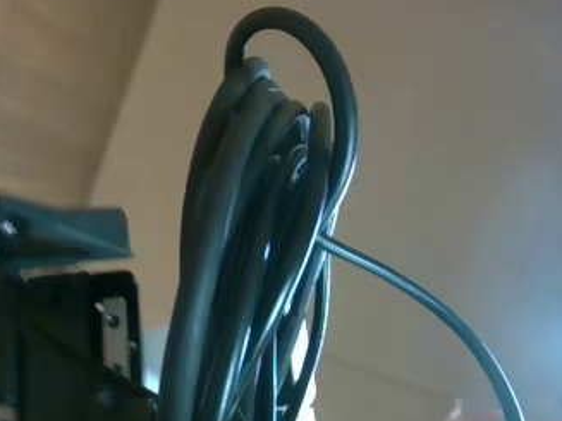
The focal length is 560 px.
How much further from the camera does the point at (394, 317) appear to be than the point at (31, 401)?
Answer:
69.2 cm
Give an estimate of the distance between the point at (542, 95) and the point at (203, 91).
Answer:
49.2 cm
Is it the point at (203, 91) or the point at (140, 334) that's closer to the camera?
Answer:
The point at (140, 334)
